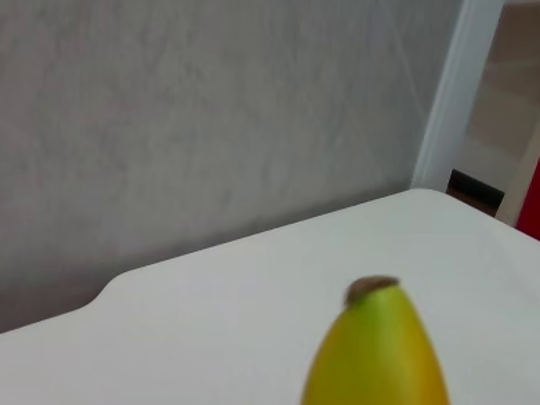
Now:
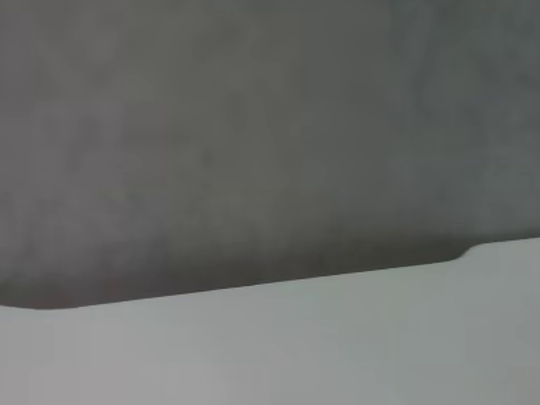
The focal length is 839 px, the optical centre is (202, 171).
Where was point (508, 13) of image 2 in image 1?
[139, 26]
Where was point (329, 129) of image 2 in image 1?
out of view
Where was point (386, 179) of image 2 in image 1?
[0, 222]
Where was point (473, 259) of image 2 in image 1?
[104, 299]
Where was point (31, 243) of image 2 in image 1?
out of view
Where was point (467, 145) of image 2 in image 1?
[99, 172]
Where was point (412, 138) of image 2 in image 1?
[30, 175]
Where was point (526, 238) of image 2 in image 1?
[174, 251]
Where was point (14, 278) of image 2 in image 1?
out of view
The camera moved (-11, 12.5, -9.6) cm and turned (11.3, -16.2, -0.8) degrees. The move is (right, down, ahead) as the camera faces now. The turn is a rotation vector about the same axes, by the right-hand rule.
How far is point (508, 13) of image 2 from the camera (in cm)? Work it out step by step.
Same point in image 1: (139, 26)
Lens distortion: small
Without the rotation = (139, 26) rotated by (-11.3, 16.2, 0.8) degrees = (380, 194)
Disparity in y = 194 - 13 = 181 px
Pixels from centre = 194 - 171 = 23 px
Depth = (focal length × move down - pixels from centre × move ahead) / disparity = (839 × 12.5 - 23 × (-9.6)) / 181 = (10487.5 - (-220.8)) / 181 = 10708.3 / 181 = 59.2 cm
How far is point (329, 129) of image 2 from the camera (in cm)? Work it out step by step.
Same point in image 1: out of view, so can't triangulate
Depth by eye ≈ 57.4 cm
